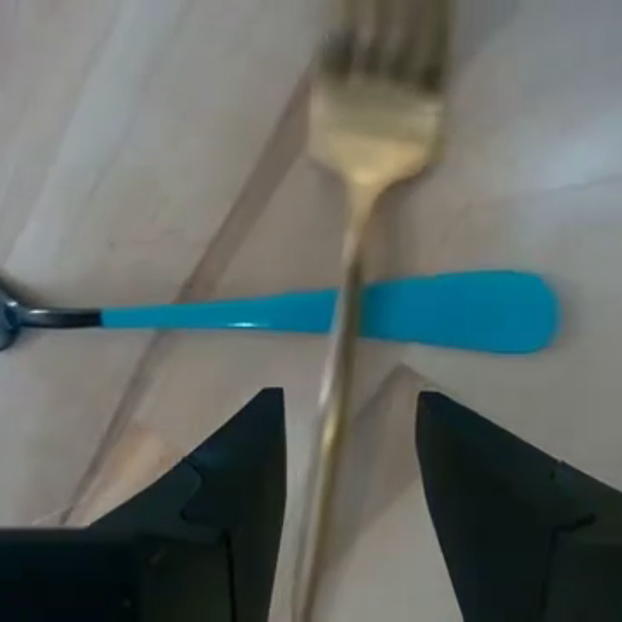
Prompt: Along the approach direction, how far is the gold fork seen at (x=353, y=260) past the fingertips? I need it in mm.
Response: About 19 millimeters

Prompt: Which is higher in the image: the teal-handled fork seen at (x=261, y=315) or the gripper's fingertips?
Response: The teal-handled fork seen at (x=261, y=315)

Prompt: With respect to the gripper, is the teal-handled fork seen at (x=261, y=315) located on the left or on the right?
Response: Left

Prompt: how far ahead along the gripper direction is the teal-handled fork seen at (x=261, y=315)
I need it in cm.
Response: About 2.1 centimeters

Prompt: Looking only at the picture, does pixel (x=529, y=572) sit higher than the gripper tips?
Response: No

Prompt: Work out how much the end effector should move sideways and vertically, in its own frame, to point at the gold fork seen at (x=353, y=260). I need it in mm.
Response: Right by 1 millimeter; up by 26 millimeters

